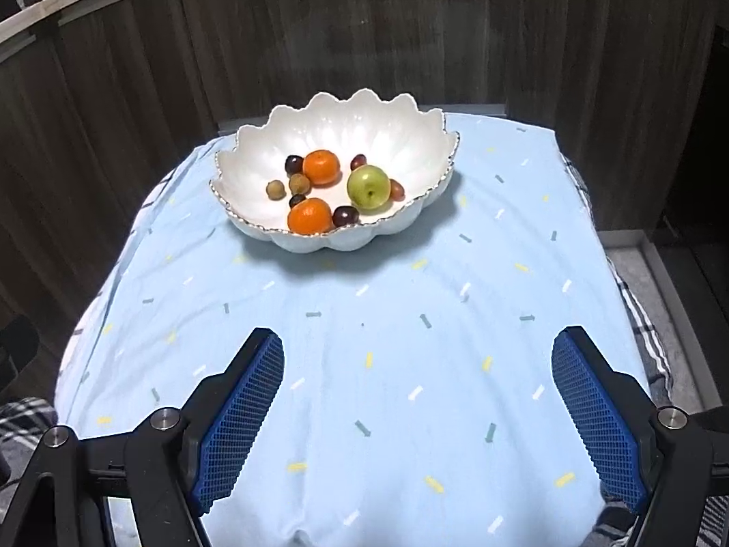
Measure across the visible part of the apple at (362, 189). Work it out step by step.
Actual size ≈ 4.7 cm
Endpoints: (347, 189), (390, 189)
Size in the image = 390 − 347 = 43 px
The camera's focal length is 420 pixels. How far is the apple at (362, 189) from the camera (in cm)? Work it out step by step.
Depth = focal length × actual size / size in the image = 420 × 4.7 / 43 = 45.9 cm
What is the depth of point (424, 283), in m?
0.394
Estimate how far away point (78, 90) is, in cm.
69.7
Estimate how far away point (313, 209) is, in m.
0.417
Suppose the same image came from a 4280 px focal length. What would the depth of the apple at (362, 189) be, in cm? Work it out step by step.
Depth = focal length × actual size / size in the image = 4280 × 4.7 / 43 = 467.8 cm
